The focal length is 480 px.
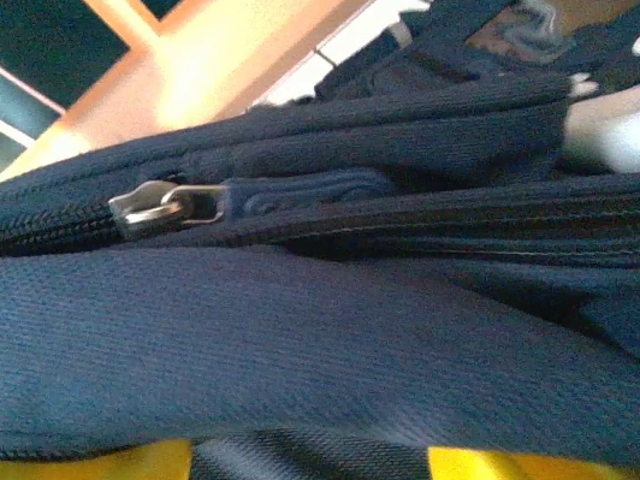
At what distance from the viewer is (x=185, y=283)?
66 millimetres

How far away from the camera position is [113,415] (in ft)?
0.196

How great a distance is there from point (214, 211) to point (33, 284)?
3.0 centimetres

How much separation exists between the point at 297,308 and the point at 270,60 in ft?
1.859

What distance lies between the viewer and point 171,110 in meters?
0.575

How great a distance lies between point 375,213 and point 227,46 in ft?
1.774

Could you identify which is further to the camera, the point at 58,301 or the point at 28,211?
the point at 28,211

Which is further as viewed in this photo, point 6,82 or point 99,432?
point 6,82

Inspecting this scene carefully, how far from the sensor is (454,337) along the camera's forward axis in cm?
6.5

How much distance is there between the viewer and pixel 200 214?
82mm

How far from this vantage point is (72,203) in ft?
0.275

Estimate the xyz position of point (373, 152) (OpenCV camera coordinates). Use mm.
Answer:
(10, -16, 88)

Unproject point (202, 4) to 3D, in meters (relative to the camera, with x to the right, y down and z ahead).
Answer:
(-0.129, -0.260, 0.520)

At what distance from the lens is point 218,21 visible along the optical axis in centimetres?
53.5

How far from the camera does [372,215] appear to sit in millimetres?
77

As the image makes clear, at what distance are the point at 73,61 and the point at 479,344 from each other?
0.568 metres

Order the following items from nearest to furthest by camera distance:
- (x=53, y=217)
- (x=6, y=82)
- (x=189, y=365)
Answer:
(x=189, y=365) < (x=53, y=217) < (x=6, y=82)

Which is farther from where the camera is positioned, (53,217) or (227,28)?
(227,28)

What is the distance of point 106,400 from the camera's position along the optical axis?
0.195ft

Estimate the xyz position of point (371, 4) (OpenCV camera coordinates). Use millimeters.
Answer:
(54, -250, 509)

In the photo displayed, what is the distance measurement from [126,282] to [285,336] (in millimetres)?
24

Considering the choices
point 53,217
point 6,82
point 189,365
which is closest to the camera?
point 189,365

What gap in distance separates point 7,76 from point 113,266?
55.0cm
